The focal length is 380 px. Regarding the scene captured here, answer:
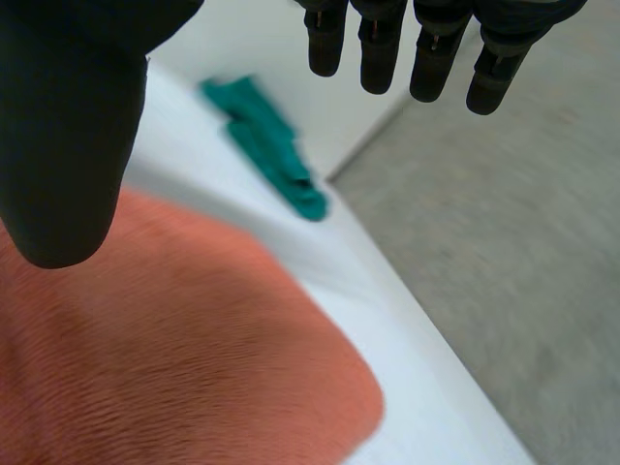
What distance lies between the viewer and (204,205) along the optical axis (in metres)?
0.387

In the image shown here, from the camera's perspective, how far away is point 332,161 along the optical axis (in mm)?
939

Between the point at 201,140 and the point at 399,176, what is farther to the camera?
the point at 399,176

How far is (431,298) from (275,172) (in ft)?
1.249

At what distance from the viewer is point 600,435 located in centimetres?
50.5

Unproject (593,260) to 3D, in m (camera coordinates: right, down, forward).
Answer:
(0.431, 0.046, 0.568)

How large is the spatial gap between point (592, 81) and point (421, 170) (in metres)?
0.321

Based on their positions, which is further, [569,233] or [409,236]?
[409,236]

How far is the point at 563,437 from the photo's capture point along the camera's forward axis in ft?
1.730

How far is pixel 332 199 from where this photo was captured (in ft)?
2.821

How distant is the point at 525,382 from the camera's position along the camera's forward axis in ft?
1.890

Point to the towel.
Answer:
(166, 359)

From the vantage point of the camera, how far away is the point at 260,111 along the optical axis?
2.133ft

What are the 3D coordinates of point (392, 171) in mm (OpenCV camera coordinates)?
(194, -130, 862)

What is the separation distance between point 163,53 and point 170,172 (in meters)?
0.361

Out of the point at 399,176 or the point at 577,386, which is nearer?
the point at 577,386

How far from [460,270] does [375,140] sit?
389 millimetres

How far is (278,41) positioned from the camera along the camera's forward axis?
0.706 m
